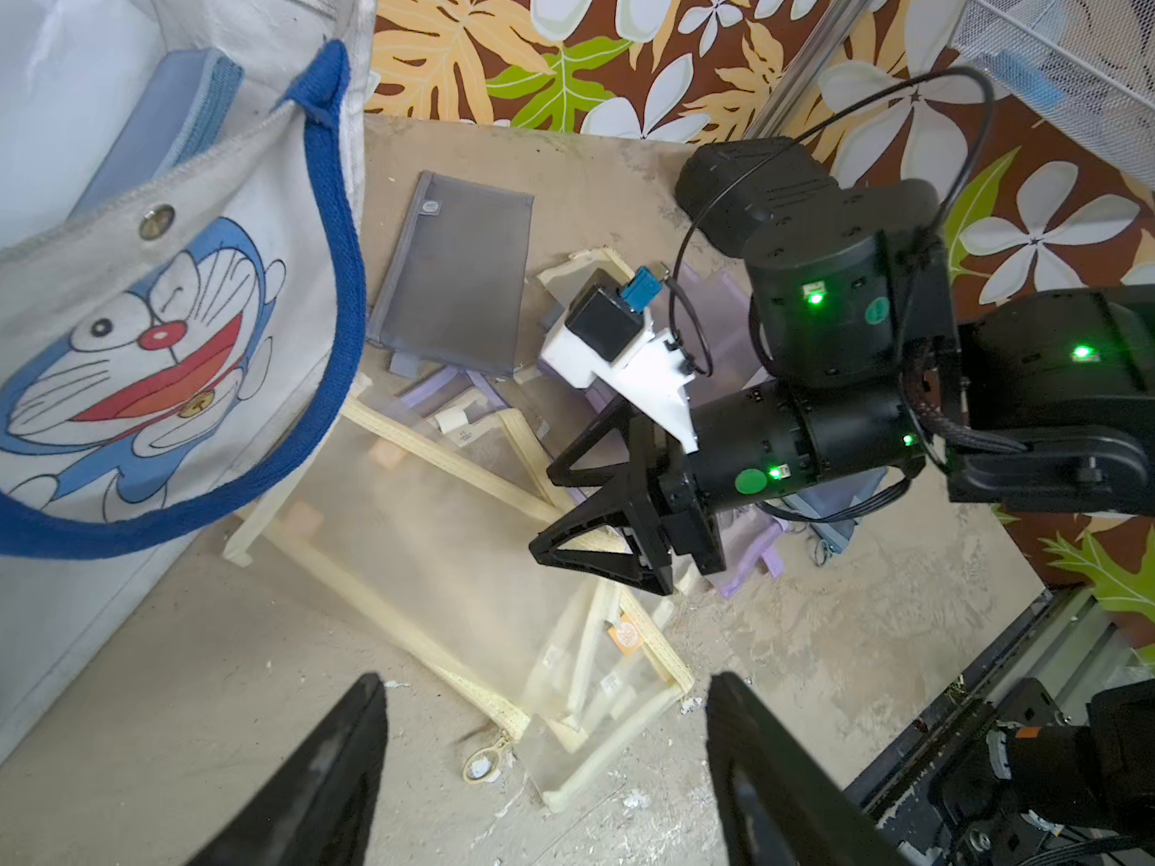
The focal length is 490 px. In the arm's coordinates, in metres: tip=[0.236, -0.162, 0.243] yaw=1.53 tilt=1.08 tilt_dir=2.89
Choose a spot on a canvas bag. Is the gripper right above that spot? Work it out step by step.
Canvas bag: at (9, 615)
Where the gripper would land: (404, 745)
Gap right in the picture ≈ -0.174 m
Gap up in the picture ≈ 0.041 m
Picture right, in the arm's axes = (cos(yaw), sin(yaw)) = (cos(1.53), sin(1.53)) = (0.041, 0.999)
Picture up, in the arm's axes = (-sin(yaw), cos(yaw)) = (-0.999, 0.041)
Move = gap right × picture right + gap up × picture up = -0.174 × (0.041, 0.999) + 0.041 × (-0.999, 0.041) = (-0.048, -0.172) m
Goal = tip + move = (0.236, -0.162) + (-0.048, -0.172) = (0.188, -0.334) m
Length of the move = √((-0.048)² + (-0.172)²) = 0.179 m
Lined up (within 0.02 m)? 0.179 ≥ 0.02, so no
